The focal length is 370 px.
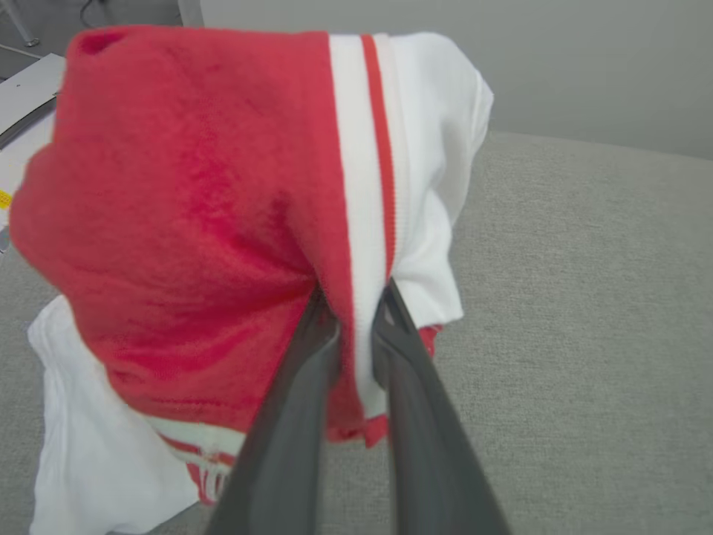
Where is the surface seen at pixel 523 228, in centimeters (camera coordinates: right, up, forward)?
(11.4, 2.7, 25.2)

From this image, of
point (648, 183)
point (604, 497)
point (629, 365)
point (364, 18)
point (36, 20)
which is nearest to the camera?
point (604, 497)

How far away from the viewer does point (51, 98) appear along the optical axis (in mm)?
499

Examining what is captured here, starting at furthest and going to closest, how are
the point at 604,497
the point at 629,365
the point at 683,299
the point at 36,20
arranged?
the point at 36,20 > the point at 683,299 > the point at 629,365 > the point at 604,497

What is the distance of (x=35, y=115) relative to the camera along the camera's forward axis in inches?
18.72

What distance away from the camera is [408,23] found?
41.6cm

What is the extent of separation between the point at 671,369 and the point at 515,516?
0.429ft

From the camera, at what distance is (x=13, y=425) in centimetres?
16.5

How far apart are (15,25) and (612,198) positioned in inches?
47.22

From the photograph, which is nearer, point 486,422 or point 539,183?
point 486,422

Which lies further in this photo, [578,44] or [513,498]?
[578,44]

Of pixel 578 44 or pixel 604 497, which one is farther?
pixel 578 44

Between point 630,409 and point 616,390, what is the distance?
11 mm

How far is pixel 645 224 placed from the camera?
270 millimetres

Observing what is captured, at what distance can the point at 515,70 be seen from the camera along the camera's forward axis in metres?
0.46

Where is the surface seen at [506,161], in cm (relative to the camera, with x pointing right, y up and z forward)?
(12.0, 8.5, 29.0)

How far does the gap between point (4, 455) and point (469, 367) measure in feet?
0.77

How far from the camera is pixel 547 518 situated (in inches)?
6.72

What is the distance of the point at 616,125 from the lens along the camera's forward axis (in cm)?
51.4

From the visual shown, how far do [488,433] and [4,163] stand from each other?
0.62m

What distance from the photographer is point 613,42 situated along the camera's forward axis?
1.362ft

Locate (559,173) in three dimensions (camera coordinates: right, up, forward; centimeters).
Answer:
(16.2, 7.5, 29.1)

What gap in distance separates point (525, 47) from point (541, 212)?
0.29 metres
